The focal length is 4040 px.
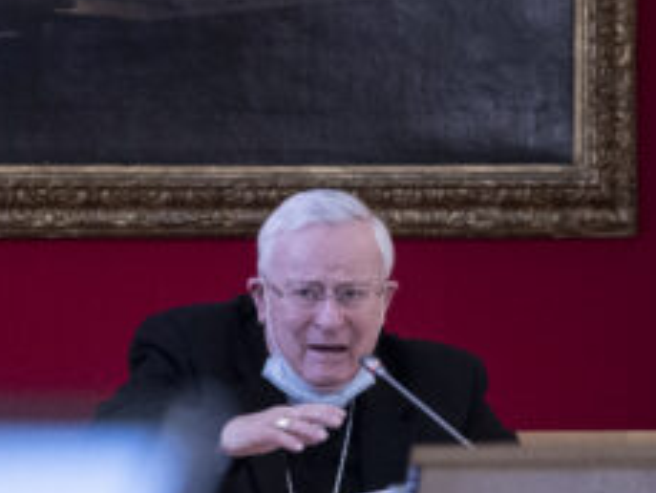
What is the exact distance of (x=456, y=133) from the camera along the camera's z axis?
10.0 metres

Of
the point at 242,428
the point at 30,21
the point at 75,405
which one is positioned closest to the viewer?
the point at 75,405

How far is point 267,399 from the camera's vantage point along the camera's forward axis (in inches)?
312

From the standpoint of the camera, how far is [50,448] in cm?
136

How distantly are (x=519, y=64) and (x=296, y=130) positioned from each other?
0.58 metres

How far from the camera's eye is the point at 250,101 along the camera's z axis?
1000 centimetres

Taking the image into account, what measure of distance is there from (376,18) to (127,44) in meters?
0.62

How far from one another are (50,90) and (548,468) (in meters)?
7.17

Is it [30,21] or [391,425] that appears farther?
[30,21]

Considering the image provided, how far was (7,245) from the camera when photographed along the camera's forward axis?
33.1ft

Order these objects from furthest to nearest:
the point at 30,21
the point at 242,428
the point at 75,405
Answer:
1. the point at 30,21
2. the point at 242,428
3. the point at 75,405

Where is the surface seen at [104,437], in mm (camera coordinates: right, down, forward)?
(-77, 65, 1383)

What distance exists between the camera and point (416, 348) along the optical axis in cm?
798

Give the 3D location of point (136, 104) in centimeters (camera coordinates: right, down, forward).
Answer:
(-47, -35, 997)

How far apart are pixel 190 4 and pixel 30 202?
2.06 feet

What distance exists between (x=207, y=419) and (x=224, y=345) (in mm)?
6474

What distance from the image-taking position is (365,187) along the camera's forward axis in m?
10.0

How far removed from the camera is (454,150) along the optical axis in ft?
33.0

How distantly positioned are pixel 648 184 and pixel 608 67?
38 cm

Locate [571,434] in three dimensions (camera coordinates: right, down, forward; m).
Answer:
(0.61, 0.47, 10.05)

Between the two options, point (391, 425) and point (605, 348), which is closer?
point (391, 425)

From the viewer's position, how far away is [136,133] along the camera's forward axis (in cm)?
999

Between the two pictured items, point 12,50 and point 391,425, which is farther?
point 12,50
